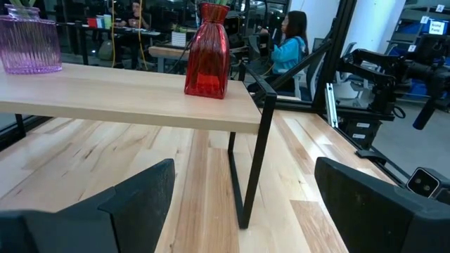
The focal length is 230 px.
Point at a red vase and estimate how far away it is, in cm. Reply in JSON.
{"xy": [208, 63], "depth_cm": 28.5}
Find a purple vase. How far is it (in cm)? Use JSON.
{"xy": [30, 51], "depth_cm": 29.1}
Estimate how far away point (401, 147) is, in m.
2.719
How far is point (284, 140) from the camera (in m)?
0.545
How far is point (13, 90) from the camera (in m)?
0.229
